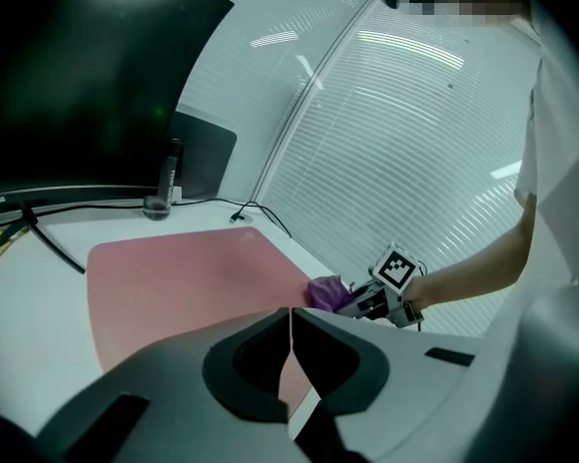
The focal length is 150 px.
Q: depth of the surface at <260, 254>
(Unit: inches)
A: about 15.8 inches
Q: The surface at <340, 121> to the surface at <233, 305>, how far (inches)?
A: about 26.4 inches
Q: In three-dimensional space, how far apart are the surface at <308, 237> and the surface at <301, 130> (inches)?
A: about 18.2 inches
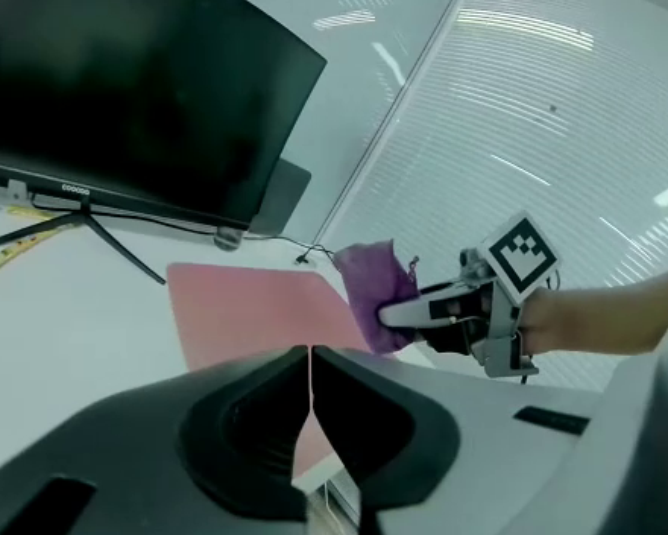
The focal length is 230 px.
Q: depth of the surface at <436, 178>
(Unit: inches)
A: about 26.6 inches
Q: The surface at <489, 239> to the surface at <436, 178>, how far (inches)?
A: about 22.5 inches
Q: In three-dimensional space, how far apart are the surface at <110, 332> and the surface at <324, 310> (inches)?
A: about 16.9 inches
